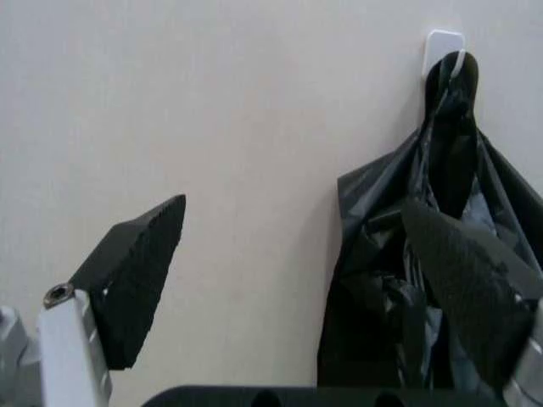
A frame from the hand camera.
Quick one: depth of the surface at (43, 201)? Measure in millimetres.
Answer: It's about 372 mm away.
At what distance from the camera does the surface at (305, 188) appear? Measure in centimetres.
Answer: 38.1 cm or so.
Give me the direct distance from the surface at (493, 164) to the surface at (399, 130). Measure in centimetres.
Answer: Around 11.1 cm, point to point.
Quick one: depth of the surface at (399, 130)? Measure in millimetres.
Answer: I'd say 377 mm.
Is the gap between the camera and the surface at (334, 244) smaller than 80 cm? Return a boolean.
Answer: true
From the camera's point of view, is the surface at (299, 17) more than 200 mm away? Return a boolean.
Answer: true
